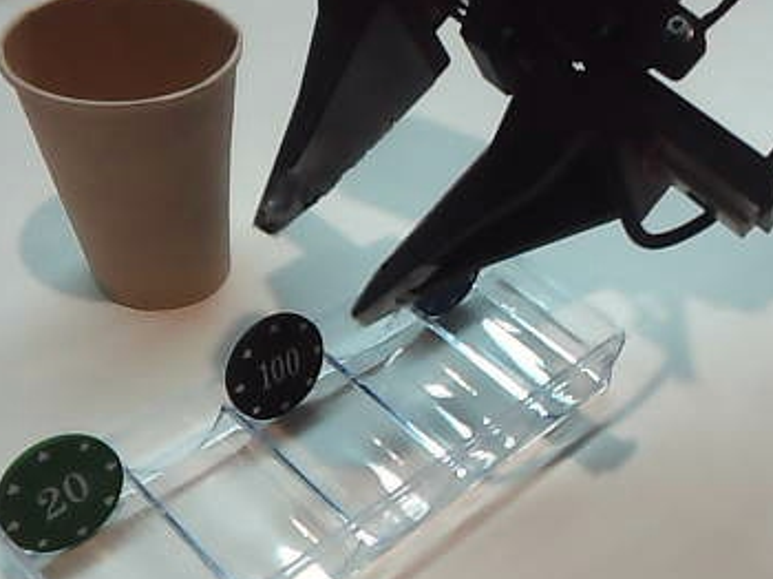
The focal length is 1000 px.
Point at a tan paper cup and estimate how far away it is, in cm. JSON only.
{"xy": [120, 76], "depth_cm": 36.2}
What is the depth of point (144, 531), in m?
0.31
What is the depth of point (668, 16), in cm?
25.3
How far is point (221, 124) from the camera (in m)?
0.33
